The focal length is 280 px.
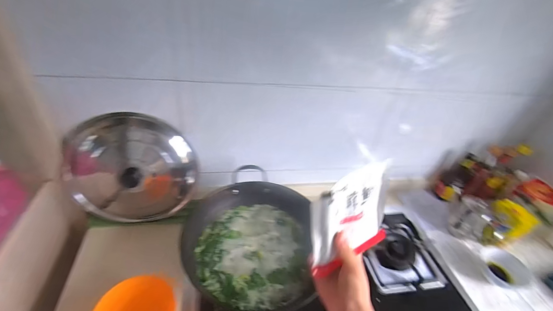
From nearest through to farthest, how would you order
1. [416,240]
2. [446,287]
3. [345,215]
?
[345,215] → [446,287] → [416,240]

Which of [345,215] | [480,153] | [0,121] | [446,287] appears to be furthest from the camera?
[480,153]

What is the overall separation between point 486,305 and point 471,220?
0.252m

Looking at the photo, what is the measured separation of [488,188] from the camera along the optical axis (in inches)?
38.94

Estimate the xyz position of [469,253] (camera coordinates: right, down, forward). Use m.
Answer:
(0.582, 0.296, 0.831)

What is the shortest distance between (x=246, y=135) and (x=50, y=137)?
0.493 metres

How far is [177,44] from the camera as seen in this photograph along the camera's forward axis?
1.980ft

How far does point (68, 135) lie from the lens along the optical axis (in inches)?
27.52

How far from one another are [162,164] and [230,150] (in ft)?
0.635

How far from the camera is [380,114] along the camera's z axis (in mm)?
844

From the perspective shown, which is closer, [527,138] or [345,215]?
[345,215]

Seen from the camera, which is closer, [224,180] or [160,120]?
[160,120]

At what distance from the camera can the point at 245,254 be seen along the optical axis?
2.166ft

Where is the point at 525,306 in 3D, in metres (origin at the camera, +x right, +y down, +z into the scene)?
(0.682, 0.413, 0.755)

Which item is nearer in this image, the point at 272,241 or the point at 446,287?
the point at 272,241

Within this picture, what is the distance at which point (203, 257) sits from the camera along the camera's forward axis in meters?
0.648

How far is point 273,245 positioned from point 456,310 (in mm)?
528

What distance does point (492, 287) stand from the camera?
2.578ft

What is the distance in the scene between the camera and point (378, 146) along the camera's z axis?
91.2 centimetres

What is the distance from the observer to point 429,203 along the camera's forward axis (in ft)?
3.371

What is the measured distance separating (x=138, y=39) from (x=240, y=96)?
0.865 ft

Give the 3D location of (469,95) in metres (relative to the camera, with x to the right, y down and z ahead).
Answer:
(0.585, -0.180, 0.835)

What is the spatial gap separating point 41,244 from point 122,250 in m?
0.197
